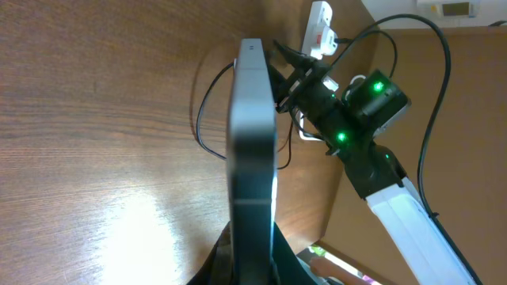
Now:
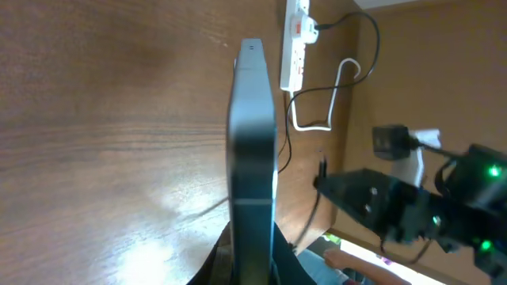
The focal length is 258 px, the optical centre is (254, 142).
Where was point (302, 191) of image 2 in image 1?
[297, 200]
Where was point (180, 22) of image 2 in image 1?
[206, 15]
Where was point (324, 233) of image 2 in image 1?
[312, 244]
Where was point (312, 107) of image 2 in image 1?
hidden
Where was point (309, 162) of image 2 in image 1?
[308, 172]
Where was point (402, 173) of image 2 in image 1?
moved
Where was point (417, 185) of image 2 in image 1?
moved
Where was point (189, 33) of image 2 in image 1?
[214, 28]
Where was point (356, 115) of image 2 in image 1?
hidden
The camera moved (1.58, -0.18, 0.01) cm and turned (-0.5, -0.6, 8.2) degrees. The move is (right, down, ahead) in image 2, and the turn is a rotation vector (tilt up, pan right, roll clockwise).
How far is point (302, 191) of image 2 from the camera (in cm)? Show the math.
Same point in image 1: (297, 200)
Lens distortion: small
Without the rotation = (297, 200) rotated by (0.5, 0.6, -8.2) degrees = (307, 191)
Parallax in x = 307 - 302 = 5 px, too small to triangulate
Depth: about 73.7 cm
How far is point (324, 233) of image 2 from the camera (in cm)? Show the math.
Same point in image 1: (312, 244)
Lens distortion: small
Without the rotation = (312, 244) rotated by (0.5, 0.6, -8.2) degrees = (328, 232)
Parallax in x = 328 - 324 = 4 px, too small to triangulate
Depth: about 92.9 cm
